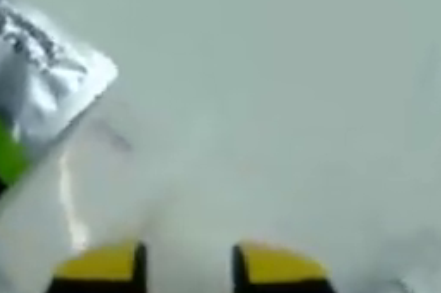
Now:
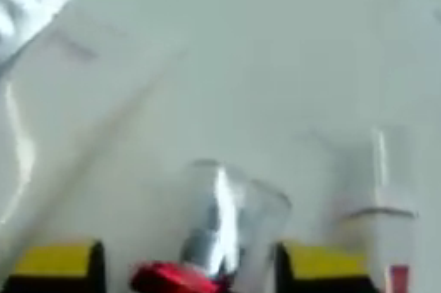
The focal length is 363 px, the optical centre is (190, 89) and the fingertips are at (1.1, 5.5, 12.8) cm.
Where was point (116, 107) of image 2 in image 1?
[155, 198]
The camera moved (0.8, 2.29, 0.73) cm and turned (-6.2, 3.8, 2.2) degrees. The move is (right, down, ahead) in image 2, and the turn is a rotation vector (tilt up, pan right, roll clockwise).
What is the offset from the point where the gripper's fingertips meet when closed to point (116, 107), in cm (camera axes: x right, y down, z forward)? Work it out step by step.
Same point in image 1: (155, 198)
Lens distortion: small
With the camera's turn undone = (155, 198) rotated by (6.2, -3.8, -2.2) degrees = (135, 159)
Shift in y = 159 - 107 = 52 px
Pixels from centre = 159 - 89 = 70 px
Depth = (focal length * move down - pixels from centre * move ahead) / shift = (363 * 2.29 - 70 * 0.73) / 52 = (831.27 - 51.1) / 52 = 780.17 / 52 = 15.0 cm
Right of the camera = (x - centre x) * depth / focal length = (116 - 190) * 15.0 / 363 = -3.1 cm
Down from the camera = (y - centre y) * depth / focal length = (107 - 89) * 15.0 / 363 = 0.7 cm
Offset = (right, down, depth) - fingertips = (-3.1, 0.7, 15.0) - (1.1, 5.5, 12.8) = (-4.2, -4.8, 2.2) cm
If I closed now, would that point be between the fingertips? no
